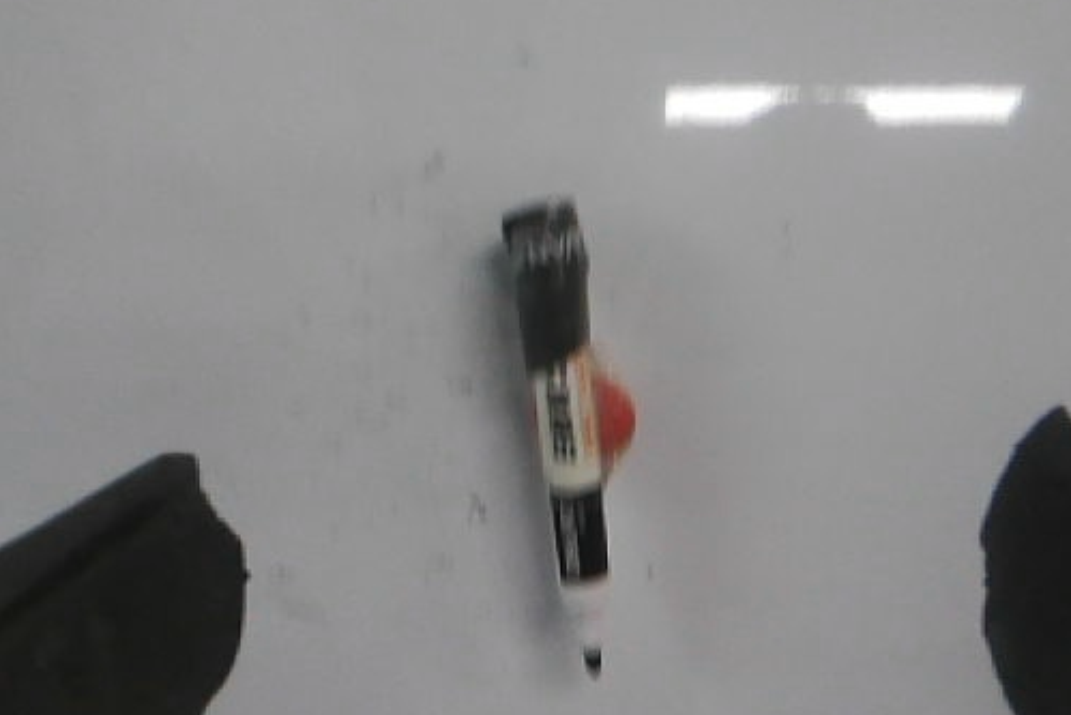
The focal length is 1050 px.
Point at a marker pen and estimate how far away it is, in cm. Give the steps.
Pixel: (544, 243)
Endpoints: (538, 204), (602, 599)
Size in the image = √((602 - 538)² + (599 - 204)²) = 400 px
Real size ≈ 11.1 cm
Depth = focal length · real size / size in the image = 1050 · 11.1 / 400 = 29.1 cm
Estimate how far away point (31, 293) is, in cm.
30.3
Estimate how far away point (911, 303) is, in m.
0.306
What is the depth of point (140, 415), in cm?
30.8
